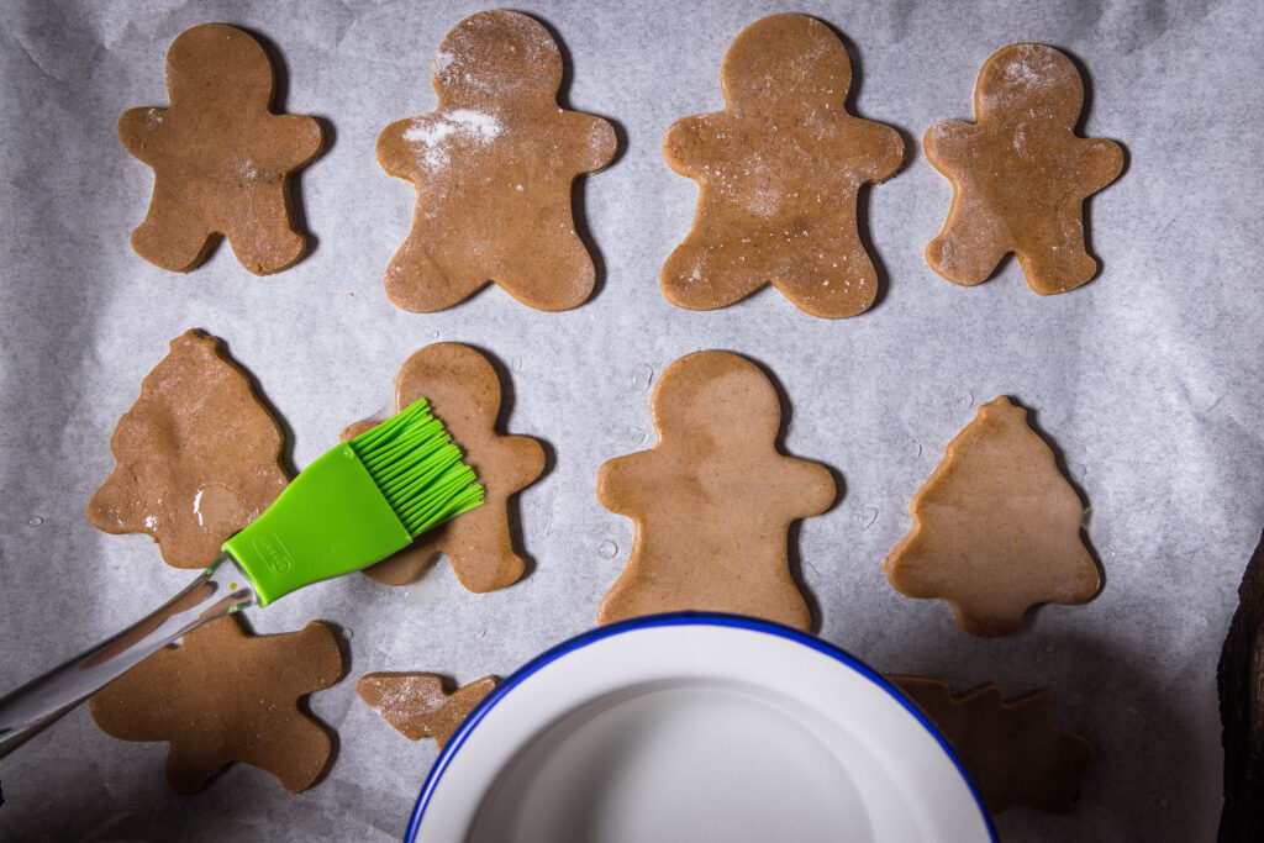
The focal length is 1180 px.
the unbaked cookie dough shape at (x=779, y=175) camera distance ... 37 centimeters
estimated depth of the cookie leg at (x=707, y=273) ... 37 centimeters
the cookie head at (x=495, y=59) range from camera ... 37 centimeters
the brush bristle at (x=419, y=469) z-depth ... 36 centimeters
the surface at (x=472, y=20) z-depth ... 37 centimeters
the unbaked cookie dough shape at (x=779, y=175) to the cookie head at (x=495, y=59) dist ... 10 centimeters
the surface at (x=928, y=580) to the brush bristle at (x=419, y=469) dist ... 16 centimeters
